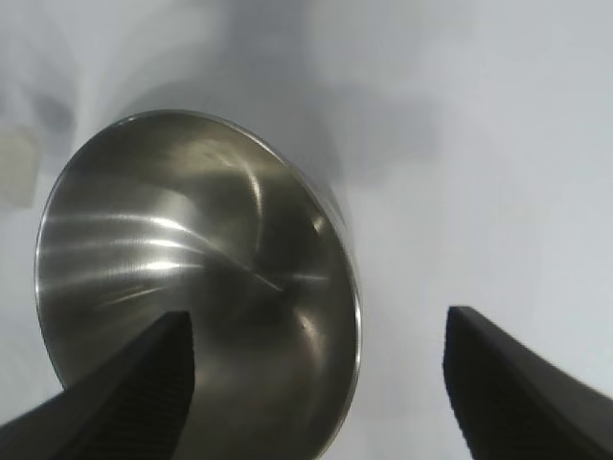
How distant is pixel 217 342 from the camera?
0.336 m

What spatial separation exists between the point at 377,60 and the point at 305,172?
8.3 centimetres

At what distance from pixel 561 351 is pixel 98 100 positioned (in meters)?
0.359

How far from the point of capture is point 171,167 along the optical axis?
12.29 inches

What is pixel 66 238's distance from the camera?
27.8cm

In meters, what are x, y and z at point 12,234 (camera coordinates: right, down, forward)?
(-0.244, 0.012, 0.408)

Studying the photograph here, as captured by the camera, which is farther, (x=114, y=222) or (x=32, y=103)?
(x=32, y=103)

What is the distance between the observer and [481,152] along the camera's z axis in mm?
290

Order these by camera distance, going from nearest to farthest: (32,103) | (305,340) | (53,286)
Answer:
(53,286) < (305,340) < (32,103)

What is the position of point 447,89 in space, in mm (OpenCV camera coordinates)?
(82, -77, 295)

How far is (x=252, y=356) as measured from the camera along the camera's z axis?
32.8 centimetres

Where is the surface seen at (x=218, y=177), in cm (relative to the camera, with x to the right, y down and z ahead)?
(-6.2, -2.8, 33.2)

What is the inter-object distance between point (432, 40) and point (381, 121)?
55 millimetres

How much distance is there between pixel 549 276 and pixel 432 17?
0.544 feet

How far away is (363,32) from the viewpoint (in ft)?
1.017

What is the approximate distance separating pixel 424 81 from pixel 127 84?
217mm

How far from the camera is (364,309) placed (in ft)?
1.036

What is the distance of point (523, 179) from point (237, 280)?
0.192 metres

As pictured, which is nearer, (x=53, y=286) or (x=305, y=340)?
(x=53, y=286)

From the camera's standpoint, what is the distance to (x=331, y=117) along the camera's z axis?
318 mm

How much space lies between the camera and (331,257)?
0.312 metres

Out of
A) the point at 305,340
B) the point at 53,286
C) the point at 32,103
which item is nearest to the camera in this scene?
the point at 53,286
